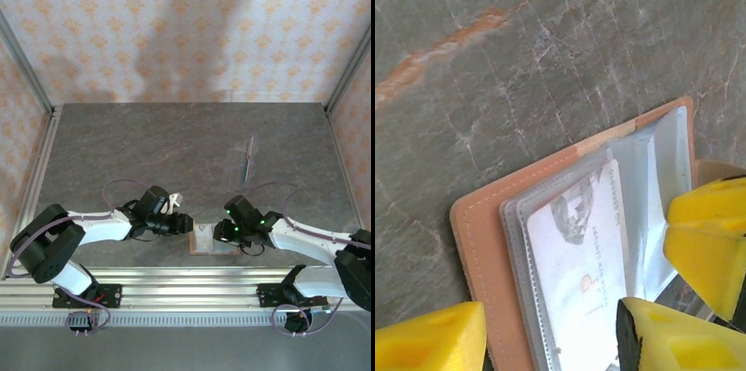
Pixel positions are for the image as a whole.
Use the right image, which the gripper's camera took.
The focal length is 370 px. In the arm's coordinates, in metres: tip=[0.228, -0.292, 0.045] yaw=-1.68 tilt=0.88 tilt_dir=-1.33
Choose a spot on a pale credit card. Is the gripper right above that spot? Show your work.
Pale credit card: pixel (583, 276)
Where the gripper would land: (482, 285)
Gap right in the image ≈ 0.042 m
Gap up in the image ≈ -0.009 m, ignoring height (the point only appears above the landing spot because of the viewpoint)
Image right, in the arm's axes = (cos(yaw), sin(yaw)) = (cos(-1.68), sin(-1.68)) = (-0.109, -0.994)
Image up, in the arm's axes = (-sin(yaw), cos(yaw)) = (0.994, -0.109)
Move = gap right × image right + gap up × image up = 0.042 × (-0.109, -0.994) + (-0.009) × (0.994, -0.109) = (-0.014, -0.041) m
New position = tip + move = (0.228, -0.292) + (-0.014, -0.041) = (0.214, -0.333) m
Distance to move = √((-0.014)² + (-0.041)²) = 0.043 m
Lined up (within 0.02 m)? 0.043 ≥ 0.02, so no
